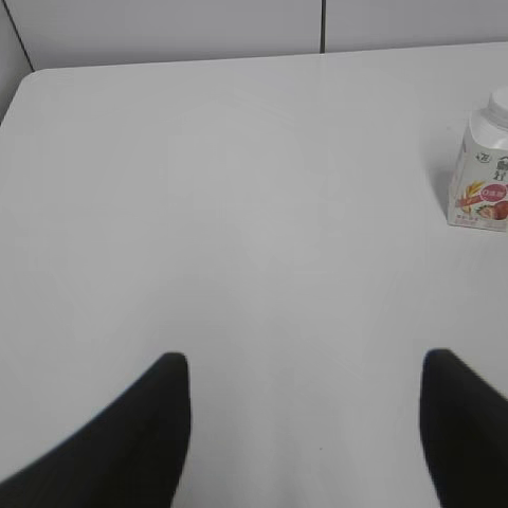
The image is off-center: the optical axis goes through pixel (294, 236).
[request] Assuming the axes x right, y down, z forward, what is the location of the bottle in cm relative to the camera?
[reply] (14.8, -6.5, 37.2)
